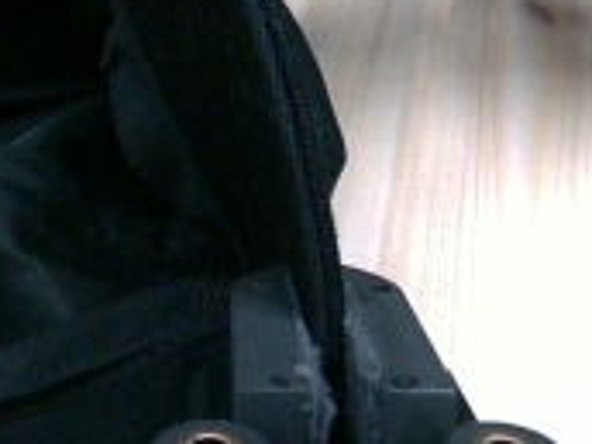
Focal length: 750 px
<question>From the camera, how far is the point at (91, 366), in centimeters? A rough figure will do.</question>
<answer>19 cm.</answer>
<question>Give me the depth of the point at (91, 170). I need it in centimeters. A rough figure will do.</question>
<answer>24 cm.</answer>
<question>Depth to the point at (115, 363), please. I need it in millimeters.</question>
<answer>194 mm.</answer>
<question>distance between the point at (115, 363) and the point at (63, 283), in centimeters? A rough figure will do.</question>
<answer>3 cm.</answer>
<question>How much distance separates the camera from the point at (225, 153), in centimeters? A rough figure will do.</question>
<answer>12 cm.</answer>
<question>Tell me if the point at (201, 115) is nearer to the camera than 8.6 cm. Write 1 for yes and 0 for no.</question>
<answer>0</answer>
